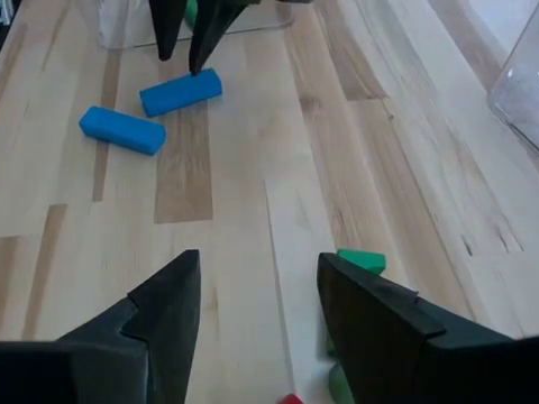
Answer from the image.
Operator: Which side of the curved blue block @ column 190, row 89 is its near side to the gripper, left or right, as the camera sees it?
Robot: Right
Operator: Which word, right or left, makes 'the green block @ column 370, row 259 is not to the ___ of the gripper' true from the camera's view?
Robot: Left
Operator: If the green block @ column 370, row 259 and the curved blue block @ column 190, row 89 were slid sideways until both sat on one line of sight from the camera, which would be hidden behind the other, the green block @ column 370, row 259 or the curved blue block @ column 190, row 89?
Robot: The curved blue block
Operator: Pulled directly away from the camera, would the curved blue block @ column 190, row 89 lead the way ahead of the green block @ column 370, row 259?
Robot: Yes
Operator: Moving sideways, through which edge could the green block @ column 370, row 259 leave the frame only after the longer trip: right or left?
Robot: Left
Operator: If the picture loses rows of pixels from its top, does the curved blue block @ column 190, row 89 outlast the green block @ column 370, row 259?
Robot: No
